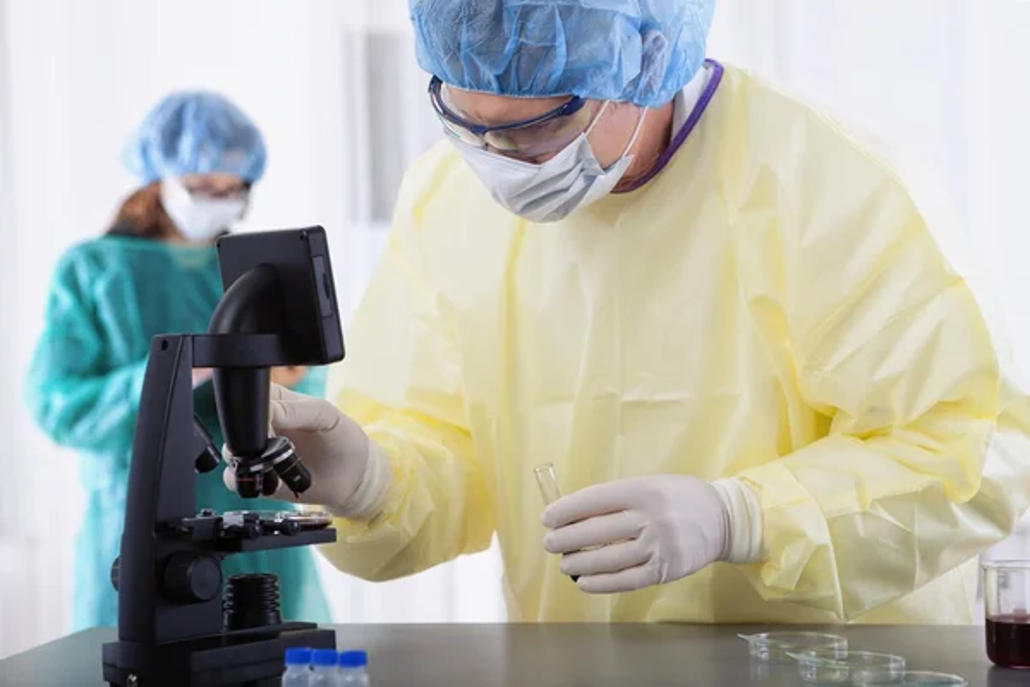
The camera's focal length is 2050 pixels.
| the blue surgical cap near (196, 139) camera distance | 3.39 meters |
| nearest pick (the blurred background figure near (139, 308), the glass test tube near (550, 488)) | the glass test tube |
| the glass test tube near (550, 488) to the blurred background figure near (139, 308) dist | 1.56 meters |
| the blue surgical cap near (196, 139) to the white latex glove near (651, 531) straight line | 1.80 meters |
| camera-to-point (30, 208) distance | 3.79 meters |
| lens-to-safety glasses near (515, 133) distance | 1.91 meters |
